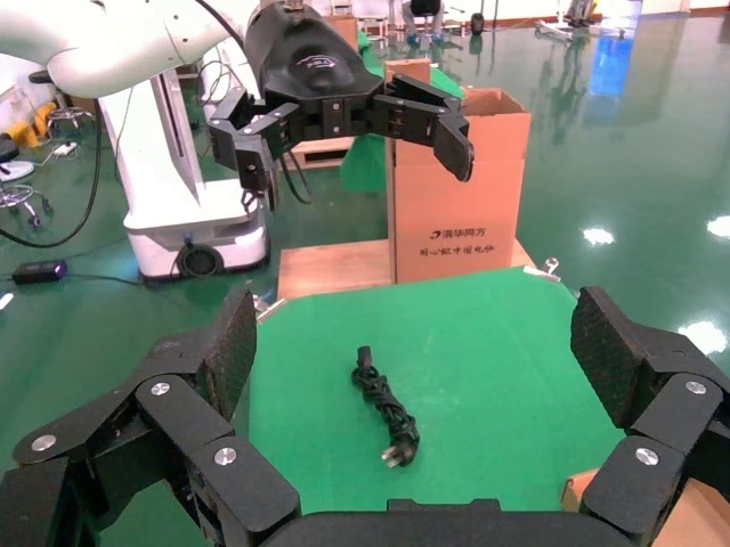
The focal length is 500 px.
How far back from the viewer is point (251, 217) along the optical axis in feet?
7.678

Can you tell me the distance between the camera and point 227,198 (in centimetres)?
237.8

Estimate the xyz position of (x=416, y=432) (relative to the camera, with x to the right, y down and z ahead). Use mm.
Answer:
(71, 217, 673)

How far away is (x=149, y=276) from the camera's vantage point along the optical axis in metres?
2.370

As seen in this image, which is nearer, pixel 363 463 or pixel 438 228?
pixel 363 463

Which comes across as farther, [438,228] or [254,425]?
[438,228]

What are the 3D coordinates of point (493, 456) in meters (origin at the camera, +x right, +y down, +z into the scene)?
(0.170, 0.243, 0.648)

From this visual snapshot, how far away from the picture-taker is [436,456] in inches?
25.77

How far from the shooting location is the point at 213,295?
2271 millimetres

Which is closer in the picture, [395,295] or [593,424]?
[593,424]

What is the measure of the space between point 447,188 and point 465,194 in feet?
0.215

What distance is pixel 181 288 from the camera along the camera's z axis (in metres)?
2.331

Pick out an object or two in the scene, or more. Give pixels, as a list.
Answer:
- thick black rubbery power cord [386,414]

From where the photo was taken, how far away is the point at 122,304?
7.391 ft

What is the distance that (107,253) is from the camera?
8.598ft

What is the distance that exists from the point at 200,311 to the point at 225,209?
484 millimetres

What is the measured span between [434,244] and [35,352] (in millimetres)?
1637
